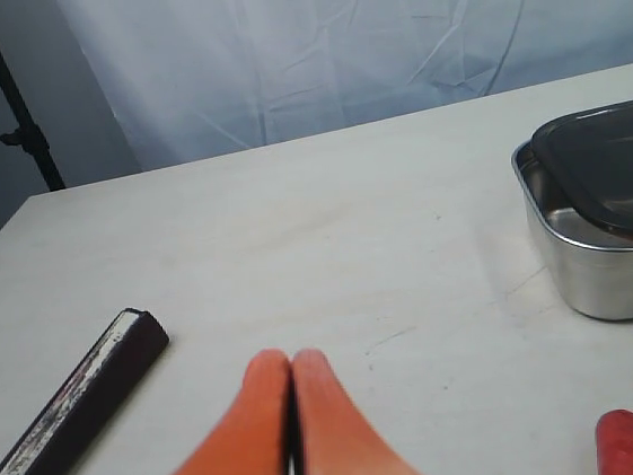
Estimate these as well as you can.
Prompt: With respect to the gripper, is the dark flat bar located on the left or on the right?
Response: left

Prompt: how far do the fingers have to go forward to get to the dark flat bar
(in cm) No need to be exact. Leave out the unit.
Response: 18

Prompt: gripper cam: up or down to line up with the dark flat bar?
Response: down

